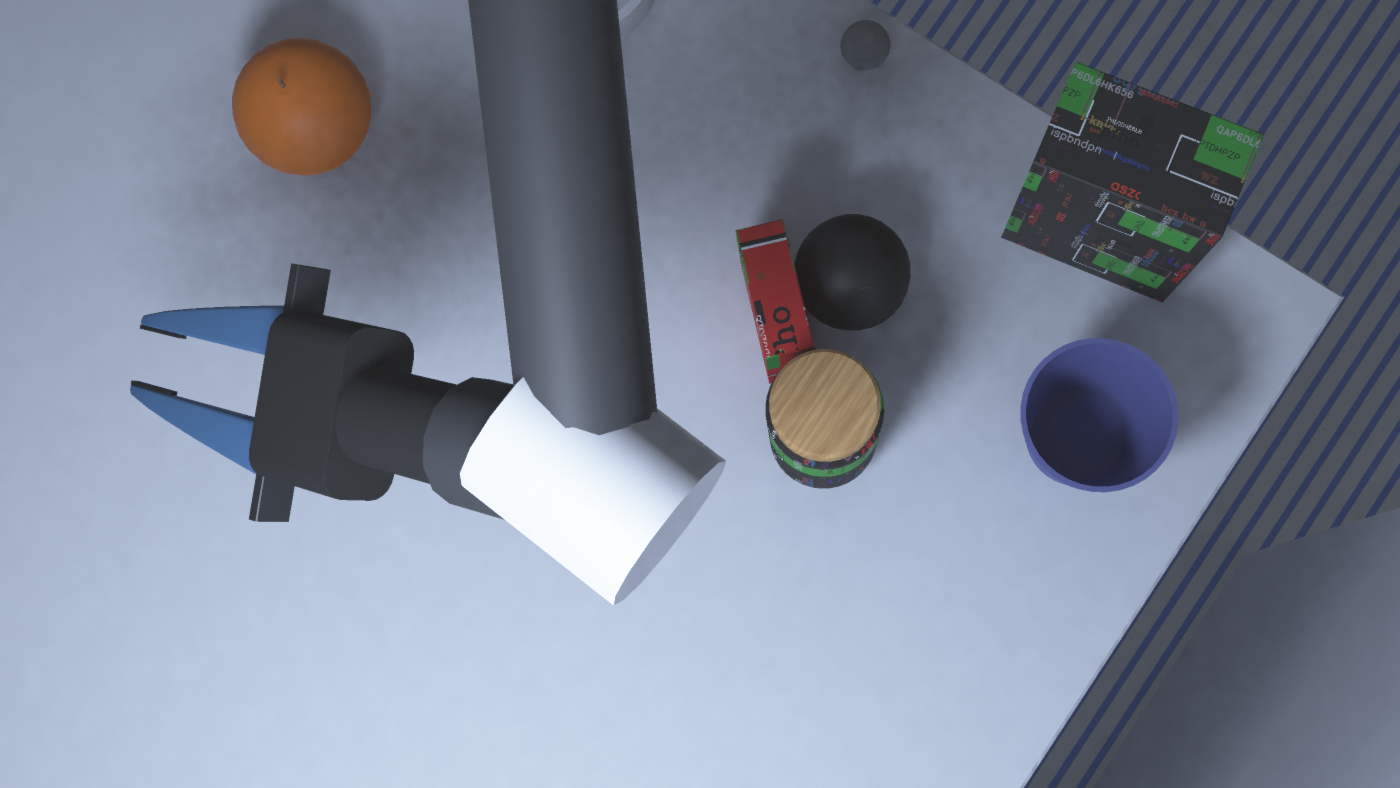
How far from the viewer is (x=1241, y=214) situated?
6.173 ft

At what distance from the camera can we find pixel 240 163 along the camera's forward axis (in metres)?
1.06

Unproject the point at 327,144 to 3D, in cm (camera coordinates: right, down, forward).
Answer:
(-21.5, -14.4, 100.4)

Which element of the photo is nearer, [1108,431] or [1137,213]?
[1137,213]

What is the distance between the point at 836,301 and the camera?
96.8cm

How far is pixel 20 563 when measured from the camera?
103.0cm

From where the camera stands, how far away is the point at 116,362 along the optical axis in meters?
1.05

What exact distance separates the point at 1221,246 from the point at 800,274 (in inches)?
9.90

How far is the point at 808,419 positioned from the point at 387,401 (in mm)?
241

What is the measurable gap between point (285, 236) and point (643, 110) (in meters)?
0.23

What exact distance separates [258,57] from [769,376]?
1.140 ft

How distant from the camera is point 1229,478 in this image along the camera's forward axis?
1.84 meters

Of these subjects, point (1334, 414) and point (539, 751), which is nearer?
point (539, 751)

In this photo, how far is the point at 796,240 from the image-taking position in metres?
1.03

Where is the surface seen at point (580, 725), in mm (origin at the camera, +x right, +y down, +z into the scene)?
(-68, 190, 994)

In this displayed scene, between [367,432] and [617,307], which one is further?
[367,432]

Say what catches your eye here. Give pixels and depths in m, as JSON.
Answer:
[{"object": "box", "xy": [1131, 183], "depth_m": 0.872}, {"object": "cup", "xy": [1098, 415], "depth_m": 1.001}]

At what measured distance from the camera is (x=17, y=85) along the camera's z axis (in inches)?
42.55
